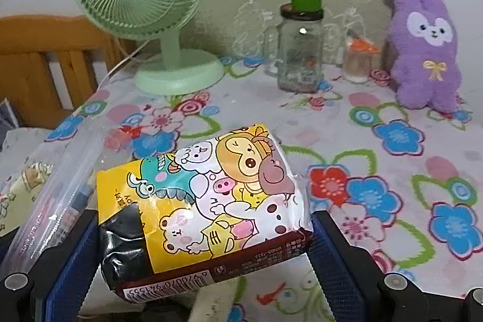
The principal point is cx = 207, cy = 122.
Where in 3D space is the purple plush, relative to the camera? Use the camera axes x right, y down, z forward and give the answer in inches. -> [14.3, -6.4, 17.6]
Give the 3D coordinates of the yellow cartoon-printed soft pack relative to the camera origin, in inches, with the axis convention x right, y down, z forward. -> [0.2, 1.0, 4.2]
